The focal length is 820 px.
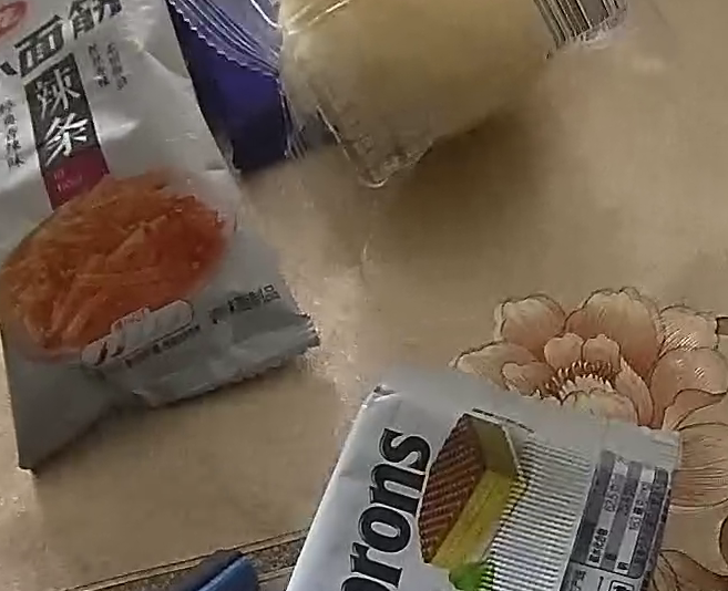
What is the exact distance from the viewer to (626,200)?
0.169 metres

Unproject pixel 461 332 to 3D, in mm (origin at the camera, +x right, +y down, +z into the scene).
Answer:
(19, 7, 162)

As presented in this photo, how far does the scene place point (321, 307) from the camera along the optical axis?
17.0 centimetres

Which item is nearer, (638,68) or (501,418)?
(501,418)

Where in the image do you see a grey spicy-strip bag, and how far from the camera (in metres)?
[82, 165], 0.166 metres

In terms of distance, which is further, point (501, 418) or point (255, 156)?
point (255, 156)

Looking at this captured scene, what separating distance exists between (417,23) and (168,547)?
0.358ft

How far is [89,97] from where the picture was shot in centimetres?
17.1

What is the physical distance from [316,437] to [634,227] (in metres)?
0.078

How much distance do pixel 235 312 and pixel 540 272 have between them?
0.061 metres

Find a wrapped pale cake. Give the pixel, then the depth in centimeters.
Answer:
(423, 0), 14.9 centimeters

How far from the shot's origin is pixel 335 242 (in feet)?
0.581

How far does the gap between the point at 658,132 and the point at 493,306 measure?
0.057 metres

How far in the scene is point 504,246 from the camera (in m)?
0.169

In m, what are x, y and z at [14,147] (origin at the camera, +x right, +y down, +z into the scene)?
(-0.078, -0.033, 0.170)

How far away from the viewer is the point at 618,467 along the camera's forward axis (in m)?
0.126

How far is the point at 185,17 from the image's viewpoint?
17.2cm

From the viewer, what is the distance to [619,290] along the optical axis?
0.159 metres
